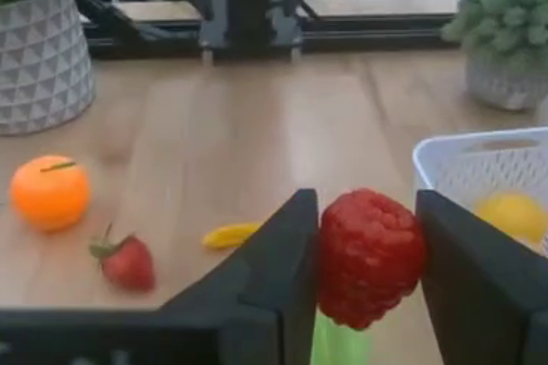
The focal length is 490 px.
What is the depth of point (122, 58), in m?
0.585
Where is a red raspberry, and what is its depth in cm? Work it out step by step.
Pixel: (371, 248)
Edge pixels: (372, 191), (372, 322)
Size in pixels = 322 - 191 = 131 px
True size ≈ 2.6 cm
Depth = focal length · true size / size in pixels = 490 · 2.6 / 131 = 9.7 cm
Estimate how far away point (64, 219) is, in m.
0.355
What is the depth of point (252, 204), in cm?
39.5
